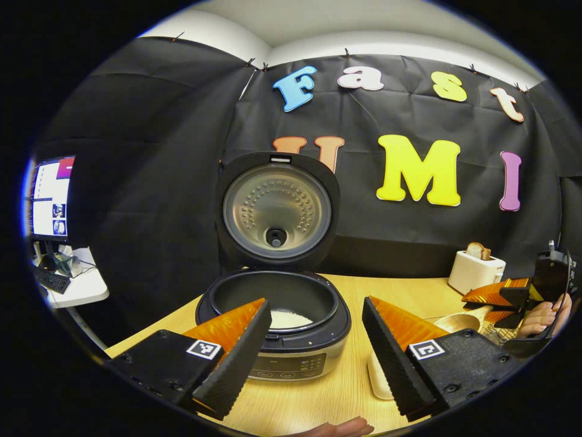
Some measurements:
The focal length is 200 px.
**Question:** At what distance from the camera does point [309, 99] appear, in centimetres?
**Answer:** 73.9 cm

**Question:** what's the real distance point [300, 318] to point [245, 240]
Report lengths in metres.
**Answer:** 0.207 m

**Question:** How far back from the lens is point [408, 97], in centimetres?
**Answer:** 53.6 cm

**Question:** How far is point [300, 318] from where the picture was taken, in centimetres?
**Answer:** 33.6 cm

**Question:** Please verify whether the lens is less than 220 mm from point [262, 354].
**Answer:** Yes

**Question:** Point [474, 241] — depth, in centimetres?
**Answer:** 46.6 cm

